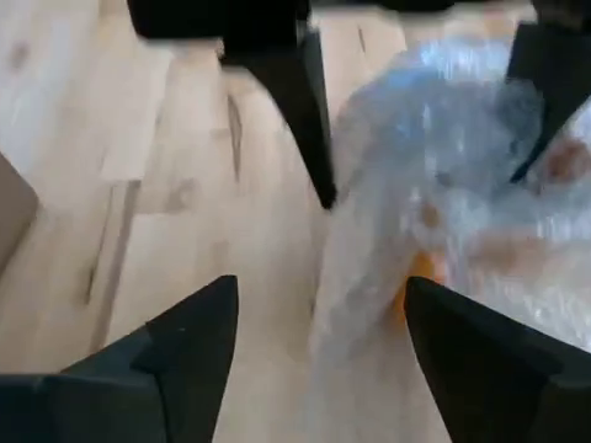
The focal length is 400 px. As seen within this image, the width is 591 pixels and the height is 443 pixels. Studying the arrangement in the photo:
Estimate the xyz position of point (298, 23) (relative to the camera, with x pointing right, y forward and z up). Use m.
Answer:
(0.001, 0.125, 0.062)

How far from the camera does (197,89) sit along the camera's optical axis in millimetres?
344

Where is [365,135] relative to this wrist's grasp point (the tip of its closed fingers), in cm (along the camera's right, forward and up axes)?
(1.9, 5.2, 5.5)

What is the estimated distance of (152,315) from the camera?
228 mm

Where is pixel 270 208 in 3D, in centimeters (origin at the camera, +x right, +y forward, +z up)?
(-1.7, 27.1, 0.9)

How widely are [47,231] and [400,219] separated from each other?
23.1 centimetres

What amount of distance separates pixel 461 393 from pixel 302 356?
144 millimetres

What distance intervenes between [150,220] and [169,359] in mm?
220

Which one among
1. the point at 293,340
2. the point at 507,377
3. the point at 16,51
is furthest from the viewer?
the point at 16,51

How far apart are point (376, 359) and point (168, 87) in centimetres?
27.8

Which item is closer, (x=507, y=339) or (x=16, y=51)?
(x=507, y=339)

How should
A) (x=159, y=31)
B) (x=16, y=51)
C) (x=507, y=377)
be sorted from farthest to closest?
(x=16, y=51), (x=159, y=31), (x=507, y=377)

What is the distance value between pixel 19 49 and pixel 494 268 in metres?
0.454

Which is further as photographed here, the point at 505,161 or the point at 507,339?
the point at 505,161

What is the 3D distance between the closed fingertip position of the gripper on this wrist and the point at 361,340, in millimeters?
121

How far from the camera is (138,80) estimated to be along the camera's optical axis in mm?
351

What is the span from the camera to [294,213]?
0.268 m

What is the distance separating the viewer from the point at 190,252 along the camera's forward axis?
0.252 meters

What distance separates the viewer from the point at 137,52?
377 mm

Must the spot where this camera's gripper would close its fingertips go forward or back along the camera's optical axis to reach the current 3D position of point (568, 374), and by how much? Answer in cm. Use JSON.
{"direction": "back", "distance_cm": 5.1}

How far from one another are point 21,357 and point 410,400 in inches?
8.27

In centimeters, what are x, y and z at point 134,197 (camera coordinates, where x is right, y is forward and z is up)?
(-11.2, 27.7, 1.7)

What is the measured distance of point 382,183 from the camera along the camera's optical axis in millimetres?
159

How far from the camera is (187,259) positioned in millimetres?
249

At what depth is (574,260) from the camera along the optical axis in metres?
0.143

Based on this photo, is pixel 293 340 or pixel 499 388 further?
pixel 293 340

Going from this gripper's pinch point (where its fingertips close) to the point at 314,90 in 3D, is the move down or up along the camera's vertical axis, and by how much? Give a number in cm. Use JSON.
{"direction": "up", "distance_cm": 6.7}
